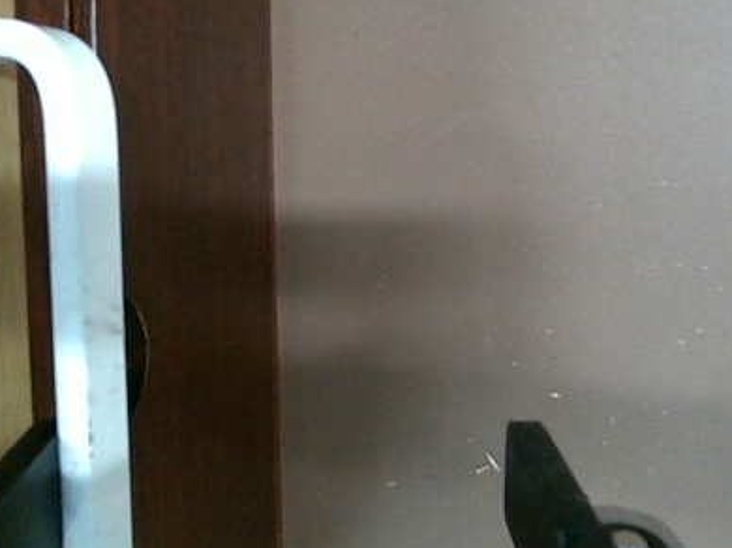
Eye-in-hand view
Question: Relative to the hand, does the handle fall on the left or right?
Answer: Left

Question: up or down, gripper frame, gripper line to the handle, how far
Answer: Up: 8.5 centimeters

